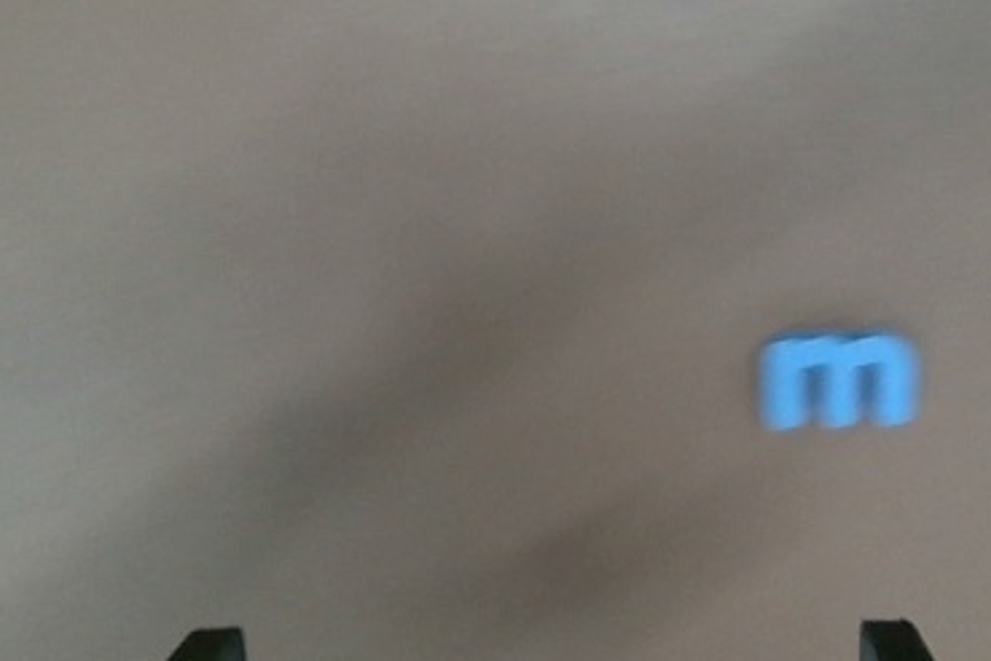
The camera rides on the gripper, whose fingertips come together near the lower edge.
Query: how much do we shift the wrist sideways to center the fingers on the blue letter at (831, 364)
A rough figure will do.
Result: right 6 cm
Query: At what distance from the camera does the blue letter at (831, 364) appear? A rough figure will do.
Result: 26 cm
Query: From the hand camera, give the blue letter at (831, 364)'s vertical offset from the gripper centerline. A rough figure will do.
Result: up 2 cm
